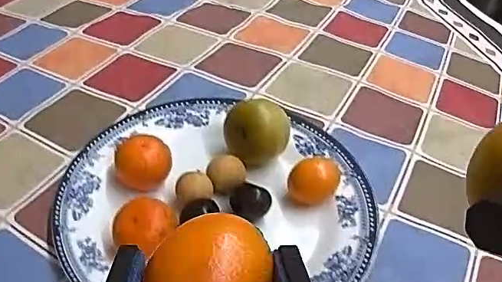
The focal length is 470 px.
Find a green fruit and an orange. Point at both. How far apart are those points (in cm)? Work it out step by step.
Green fruit: pixel (257, 125), depth ≈ 33.0 cm
Orange: pixel (210, 273), depth ≈ 10.0 cm
Offset in the image plane ≈ 5.2 cm
Depth offset = 33.0 − 10.0 = 23.0 cm
Total distance = √(offset in the image plane² + depth offset²) = √(5.2² + 23.0²) = 23.6 cm
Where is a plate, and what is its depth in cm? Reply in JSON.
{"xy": [333, 235], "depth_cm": 29.9}
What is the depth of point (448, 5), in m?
0.618
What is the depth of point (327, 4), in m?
0.586
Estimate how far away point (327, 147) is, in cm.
35.5
